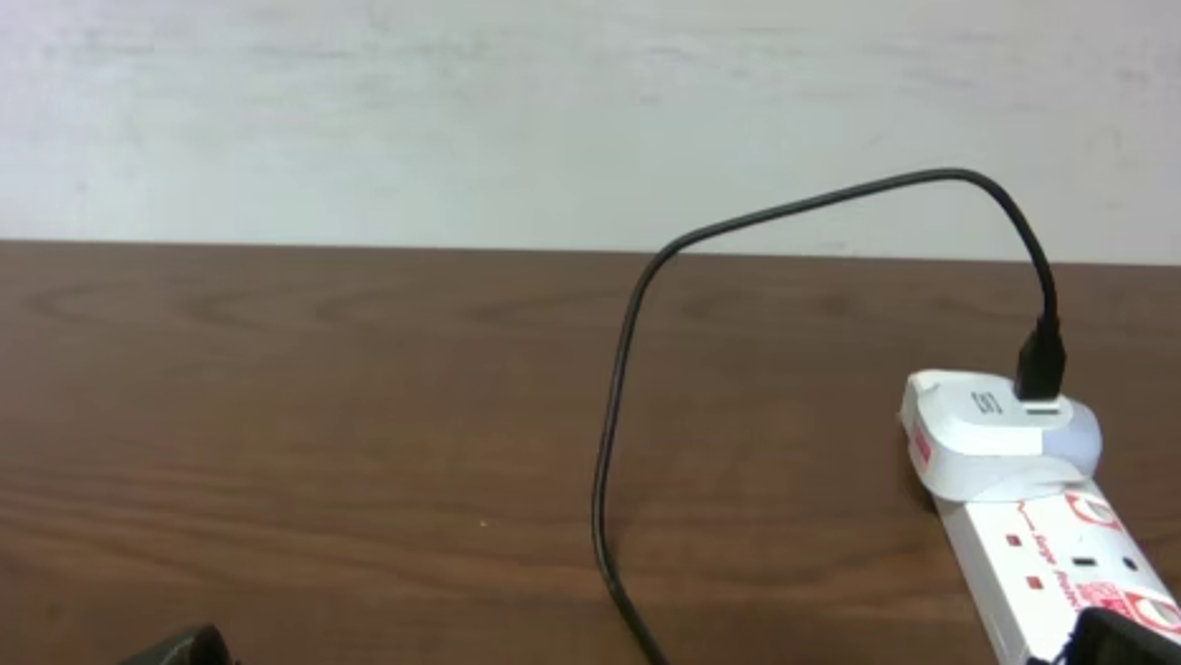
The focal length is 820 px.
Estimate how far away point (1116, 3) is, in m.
0.502
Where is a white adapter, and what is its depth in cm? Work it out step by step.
Position in the image: (1002, 453)
Endpoints: (961, 564), (1102, 495)
Apparent size = sqrt((1102 - 961)^2 + (564 - 495)^2) = 157 px
Physical size ≈ 6.4 cm
Distance from the camera = focal length * physical size / apparent size = 820 * 6.4 / 157 = 33.4 cm
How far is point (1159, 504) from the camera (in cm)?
36.1
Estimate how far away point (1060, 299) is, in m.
0.520
